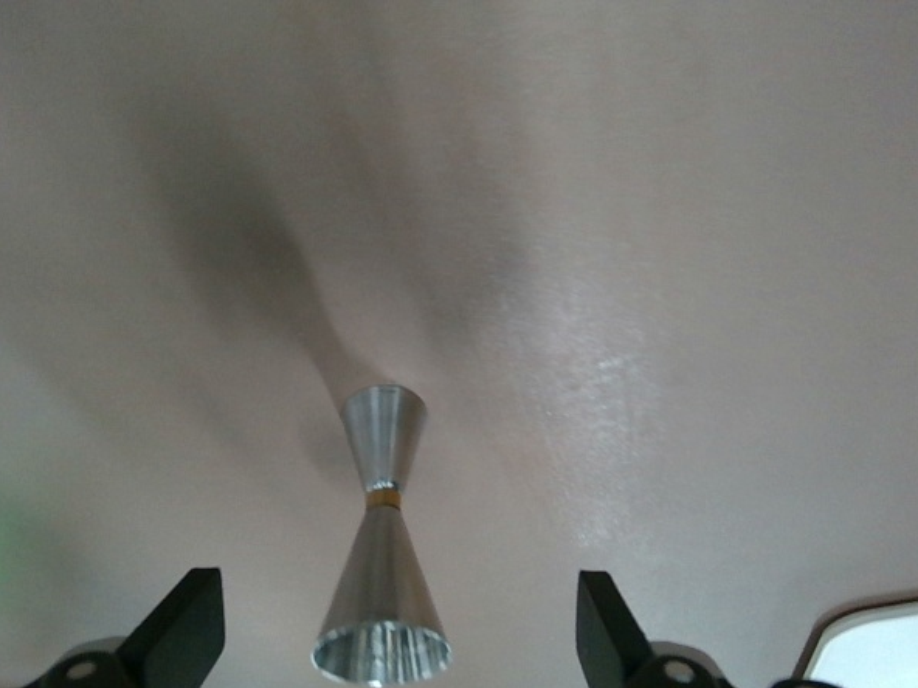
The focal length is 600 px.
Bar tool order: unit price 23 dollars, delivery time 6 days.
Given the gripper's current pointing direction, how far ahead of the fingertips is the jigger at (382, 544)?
56 mm
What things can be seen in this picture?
A jigger, two black gripper fingers, a pale surface and part of a white object with a dark rim.
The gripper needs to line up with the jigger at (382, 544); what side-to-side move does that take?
Left by 10 mm
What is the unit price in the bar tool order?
23 dollars
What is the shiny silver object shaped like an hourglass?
It is a metal jigger for measuring drinks.
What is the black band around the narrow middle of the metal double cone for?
The band is gold-coloured, not black.
